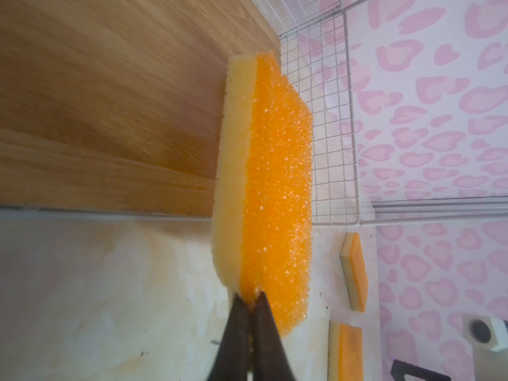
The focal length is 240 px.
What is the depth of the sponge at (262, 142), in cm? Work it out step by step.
Real size ≈ 8.9 cm
Edge pixels: (261, 290), (263, 53)
Size in pixels = √((263 − 261)² + (290 − 53)²) = 237 px
Distance from the camera = focal length × real size / size in pixels = 240 × 8.9 / 237 = 9.0 cm
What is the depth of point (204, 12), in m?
0.164
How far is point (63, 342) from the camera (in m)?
0.093
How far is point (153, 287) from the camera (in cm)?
12.6
